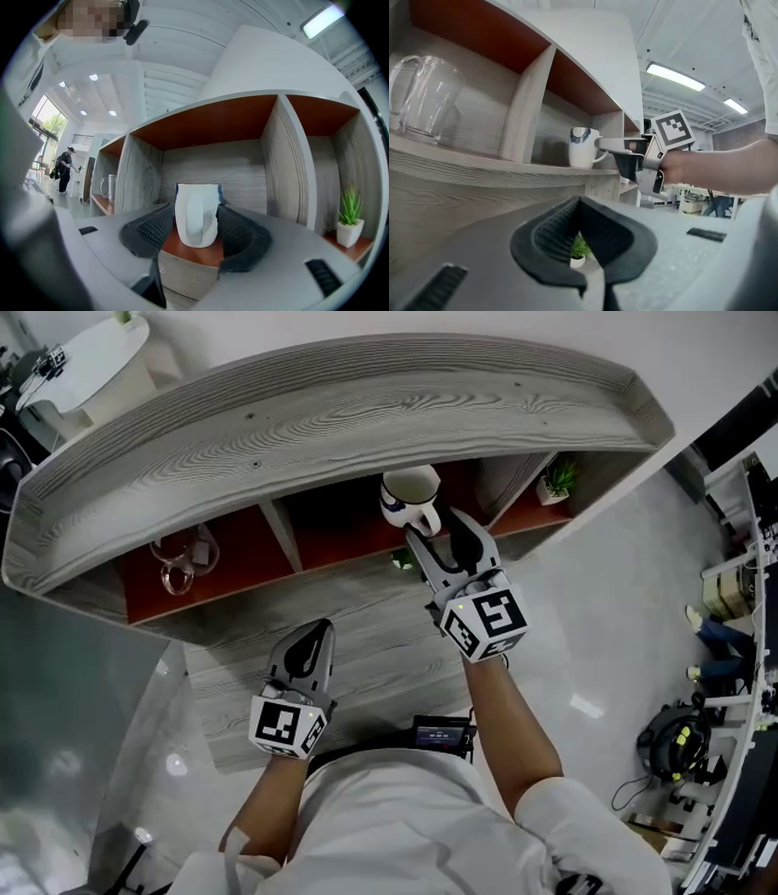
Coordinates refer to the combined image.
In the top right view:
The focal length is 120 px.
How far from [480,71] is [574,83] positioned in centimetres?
22.5

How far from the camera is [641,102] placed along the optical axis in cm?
75.0

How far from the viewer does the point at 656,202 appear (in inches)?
136.75

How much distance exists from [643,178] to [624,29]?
152.0cm

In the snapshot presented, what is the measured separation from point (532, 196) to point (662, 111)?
14.668ft

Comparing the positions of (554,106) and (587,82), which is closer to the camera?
(587,82)

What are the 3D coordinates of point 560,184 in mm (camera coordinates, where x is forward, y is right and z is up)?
(342, -66, -84)

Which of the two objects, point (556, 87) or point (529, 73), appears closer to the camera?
point (529, 73)

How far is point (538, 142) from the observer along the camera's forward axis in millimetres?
304

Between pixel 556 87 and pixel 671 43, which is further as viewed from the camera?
pixel 671 43

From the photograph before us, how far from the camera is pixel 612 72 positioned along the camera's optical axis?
755 mm

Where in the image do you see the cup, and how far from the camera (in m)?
(580, 146), 0.271 m

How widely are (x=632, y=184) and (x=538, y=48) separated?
1.957 ft

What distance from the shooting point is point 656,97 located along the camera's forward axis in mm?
2533

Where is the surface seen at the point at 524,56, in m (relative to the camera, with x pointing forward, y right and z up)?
(0.178, -0.120, 0.197)

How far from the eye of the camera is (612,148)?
24.7 cm

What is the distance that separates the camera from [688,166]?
0.537 ft

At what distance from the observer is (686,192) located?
224.9cm
